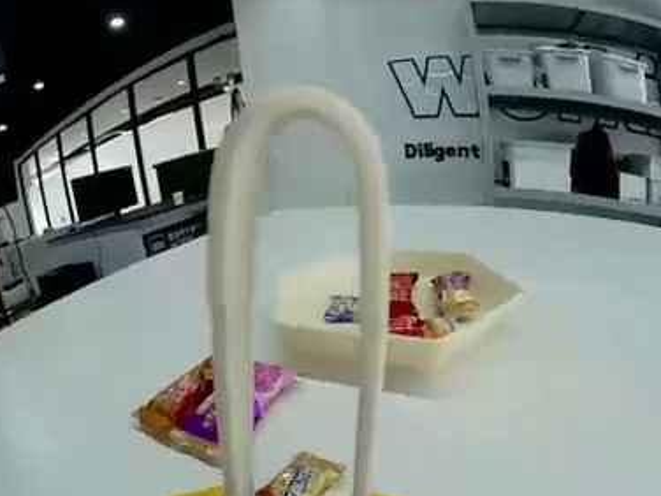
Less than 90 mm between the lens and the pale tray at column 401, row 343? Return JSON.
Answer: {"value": false}
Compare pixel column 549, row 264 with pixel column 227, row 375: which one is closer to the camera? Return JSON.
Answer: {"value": "pixel column 227, row 375"}
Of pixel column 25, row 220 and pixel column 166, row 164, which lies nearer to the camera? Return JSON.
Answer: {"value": "pixel column 166, row 164"}
